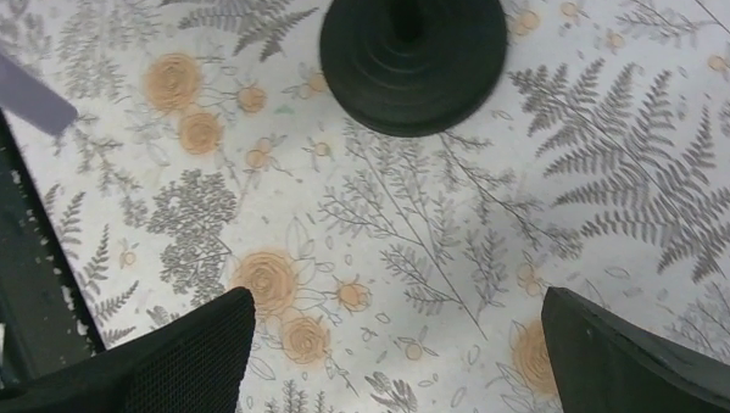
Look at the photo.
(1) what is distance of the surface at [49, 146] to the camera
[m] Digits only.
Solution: 0.367
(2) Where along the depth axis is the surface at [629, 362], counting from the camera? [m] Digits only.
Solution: 0.091
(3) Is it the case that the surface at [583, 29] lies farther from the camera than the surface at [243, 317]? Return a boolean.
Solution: true
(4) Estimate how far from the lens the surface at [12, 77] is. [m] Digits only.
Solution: 0.152
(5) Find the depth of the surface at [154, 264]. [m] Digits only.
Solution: 0.336
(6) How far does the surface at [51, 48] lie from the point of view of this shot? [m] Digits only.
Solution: 0.380
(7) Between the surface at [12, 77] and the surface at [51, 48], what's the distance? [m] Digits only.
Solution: 0.267
